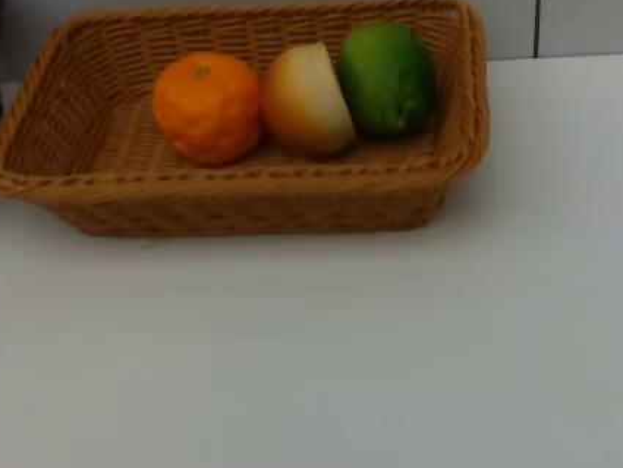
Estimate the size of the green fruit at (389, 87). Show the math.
Real span: about 7.1 cm
Endpoints: (376, 22), (399, 137)
Span in pixels = sqrt((399 - 376)^2 + (137 - 22)^2) = 117 px
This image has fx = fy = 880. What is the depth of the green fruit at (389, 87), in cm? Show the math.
Depth = focal length * real span / span in pixels = 880 * 7.1 / 117 = 53.4 cm
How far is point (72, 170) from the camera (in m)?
0.546
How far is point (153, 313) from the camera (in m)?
0.485
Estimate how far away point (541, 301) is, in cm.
46.8
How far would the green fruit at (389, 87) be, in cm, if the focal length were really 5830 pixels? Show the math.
Depth = focal length * real span / span in pixels = 5830 * 7.1 / 117 = 353.8 cm
